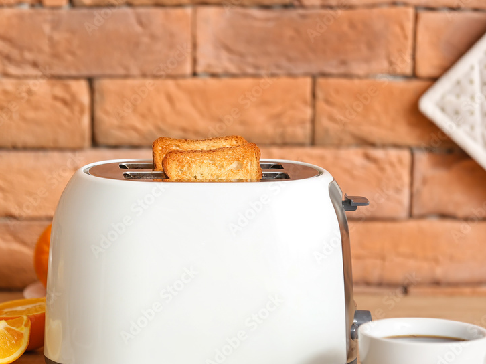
| the toasted bread slice at 214,164 camera distance | 93 centimetres. |
